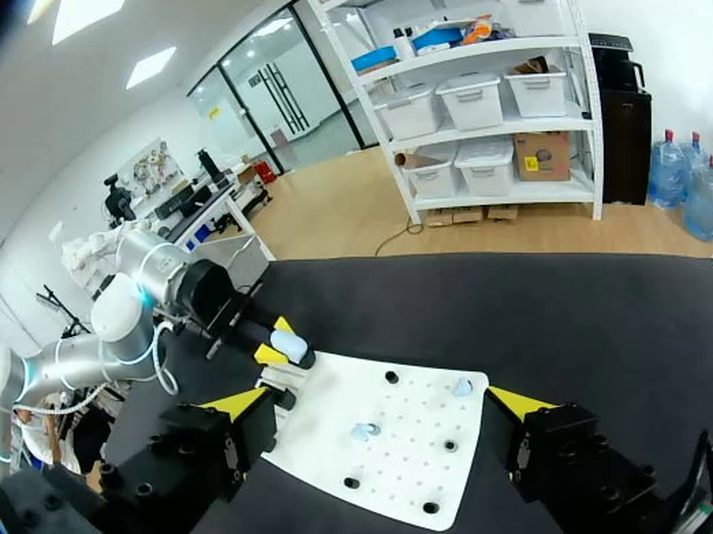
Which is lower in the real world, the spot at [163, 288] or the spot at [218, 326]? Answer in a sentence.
The one that's lower is the spot at [218, 326].

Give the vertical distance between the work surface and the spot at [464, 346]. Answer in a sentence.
Relative to the work surface, the height of the spot at [464, 346] is 0.0 cm.

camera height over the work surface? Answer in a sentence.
The lens's height over the work surface is 27.4 cm.

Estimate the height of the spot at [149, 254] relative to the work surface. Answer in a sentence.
Measured up from the work surface, the spot at [149, 254] is at 22.0 cm.

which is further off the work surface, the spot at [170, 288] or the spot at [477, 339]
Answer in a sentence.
The one that's higher is the spot at [170, 288].

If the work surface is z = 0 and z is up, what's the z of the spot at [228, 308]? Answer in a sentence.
The spot at [228, 308] is 10.2 cm above the work surface.

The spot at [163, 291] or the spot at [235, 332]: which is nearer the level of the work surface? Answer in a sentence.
Of the spot at [163, 291] and the spot at [235, 332], the spot at [235, 332] is lower.

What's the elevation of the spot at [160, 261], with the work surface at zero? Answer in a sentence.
The spot at [160, 261] is 20.4 cm above the work surface.

